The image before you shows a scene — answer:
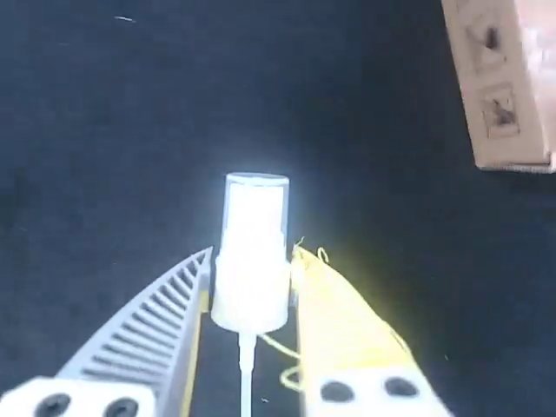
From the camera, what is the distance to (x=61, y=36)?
0.205 meters

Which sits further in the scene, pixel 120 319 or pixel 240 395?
pixel 240 395

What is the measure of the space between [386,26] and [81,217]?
0.632 feet

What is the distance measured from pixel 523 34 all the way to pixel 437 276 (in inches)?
4.98

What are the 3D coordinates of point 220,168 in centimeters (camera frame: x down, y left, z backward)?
(-1.9, 2.5, -21.4)

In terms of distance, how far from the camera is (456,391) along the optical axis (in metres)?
0.227

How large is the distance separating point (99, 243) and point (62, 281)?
29 mm

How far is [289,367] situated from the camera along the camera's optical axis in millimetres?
222

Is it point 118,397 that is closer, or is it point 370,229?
point 118,397

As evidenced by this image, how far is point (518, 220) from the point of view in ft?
0.731

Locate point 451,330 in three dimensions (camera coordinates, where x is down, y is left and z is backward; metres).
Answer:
(0.072, -0.105, -0.225)

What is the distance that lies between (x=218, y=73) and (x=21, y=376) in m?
0.197

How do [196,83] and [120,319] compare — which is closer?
[120,319]

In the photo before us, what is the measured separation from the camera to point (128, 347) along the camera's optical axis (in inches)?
3.33

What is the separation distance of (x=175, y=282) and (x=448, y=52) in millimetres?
194

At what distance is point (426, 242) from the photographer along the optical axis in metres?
0.221

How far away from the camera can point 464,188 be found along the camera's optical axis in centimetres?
22.0

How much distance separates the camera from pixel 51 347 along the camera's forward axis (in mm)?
216

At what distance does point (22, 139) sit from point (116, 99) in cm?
5.4

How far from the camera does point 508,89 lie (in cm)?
18.2

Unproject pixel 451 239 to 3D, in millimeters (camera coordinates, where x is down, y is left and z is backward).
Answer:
(20, -104, -221)
